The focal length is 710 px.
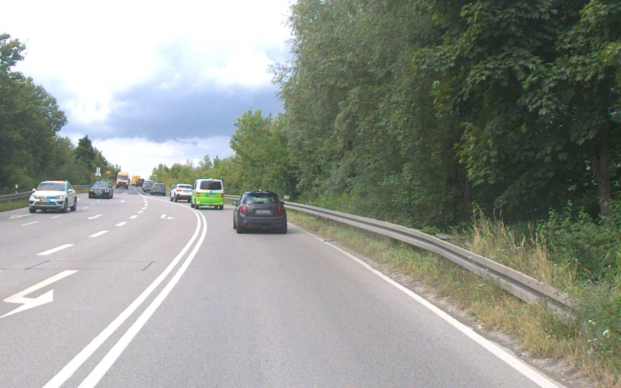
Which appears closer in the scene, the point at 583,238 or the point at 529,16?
the point at 583,238

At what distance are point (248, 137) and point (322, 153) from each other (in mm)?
34891

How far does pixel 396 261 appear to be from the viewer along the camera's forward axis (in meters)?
14.3

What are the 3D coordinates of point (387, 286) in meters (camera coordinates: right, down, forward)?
(1.21, 1.40, 11.33)

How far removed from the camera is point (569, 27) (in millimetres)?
13268

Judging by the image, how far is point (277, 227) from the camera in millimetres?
23528

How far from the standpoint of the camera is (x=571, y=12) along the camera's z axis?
42.7ft

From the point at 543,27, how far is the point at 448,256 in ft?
14.8

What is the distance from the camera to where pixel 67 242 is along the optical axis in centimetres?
1977

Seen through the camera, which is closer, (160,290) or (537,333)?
(537,333)

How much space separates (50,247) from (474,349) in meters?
14.0

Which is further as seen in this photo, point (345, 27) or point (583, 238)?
point (345, 27)

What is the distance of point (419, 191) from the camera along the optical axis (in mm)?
21939

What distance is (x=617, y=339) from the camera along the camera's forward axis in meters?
5.69

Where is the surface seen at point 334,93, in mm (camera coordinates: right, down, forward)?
(881, -3589, 26614)

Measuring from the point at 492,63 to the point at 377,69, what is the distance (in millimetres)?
9985

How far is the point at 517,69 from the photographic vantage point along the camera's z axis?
12.8 m

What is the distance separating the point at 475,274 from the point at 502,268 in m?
0.94

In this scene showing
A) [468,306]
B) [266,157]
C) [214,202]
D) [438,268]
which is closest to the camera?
[468,306]

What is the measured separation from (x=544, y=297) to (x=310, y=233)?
17.7 m

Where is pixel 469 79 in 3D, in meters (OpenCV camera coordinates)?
(2.90, -2.00, 13.15)

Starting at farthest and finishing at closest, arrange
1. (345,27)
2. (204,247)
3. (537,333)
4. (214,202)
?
(214,202)
(345,27)
(204,247)
(537,333)

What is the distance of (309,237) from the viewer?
23.2 m
